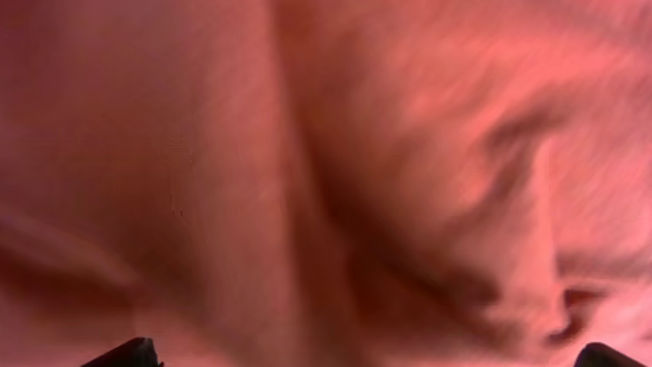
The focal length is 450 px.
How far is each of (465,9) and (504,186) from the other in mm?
41

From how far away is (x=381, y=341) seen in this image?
121 millimetres

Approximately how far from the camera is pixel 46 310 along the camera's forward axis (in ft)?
0.389

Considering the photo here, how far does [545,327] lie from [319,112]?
0.277 ft

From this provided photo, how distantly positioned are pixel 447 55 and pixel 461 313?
0.066 m

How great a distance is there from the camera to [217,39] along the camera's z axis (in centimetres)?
9.4

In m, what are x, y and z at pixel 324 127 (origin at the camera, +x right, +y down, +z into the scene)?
(0.000, -0.012, 0.099)

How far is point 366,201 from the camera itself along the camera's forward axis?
0.105 m

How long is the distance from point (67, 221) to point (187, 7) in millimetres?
56

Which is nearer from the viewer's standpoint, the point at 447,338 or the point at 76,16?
the point at 76,16

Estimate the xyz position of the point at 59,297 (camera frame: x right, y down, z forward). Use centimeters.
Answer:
(-6.6, 2.9, 11.7)

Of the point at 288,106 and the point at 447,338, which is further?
the point at 447,338

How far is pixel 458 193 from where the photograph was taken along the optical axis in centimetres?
10.4

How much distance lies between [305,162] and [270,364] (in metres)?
0.059

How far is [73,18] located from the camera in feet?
0.309

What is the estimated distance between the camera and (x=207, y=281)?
4.43 inches

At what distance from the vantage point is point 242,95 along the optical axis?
0.320 feet

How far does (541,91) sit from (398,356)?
7.8cm

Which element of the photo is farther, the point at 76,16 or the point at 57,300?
the point at 57,300

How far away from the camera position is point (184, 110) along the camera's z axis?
0.324ft

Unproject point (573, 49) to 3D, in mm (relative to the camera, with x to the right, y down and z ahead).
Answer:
(52, -28, 92)
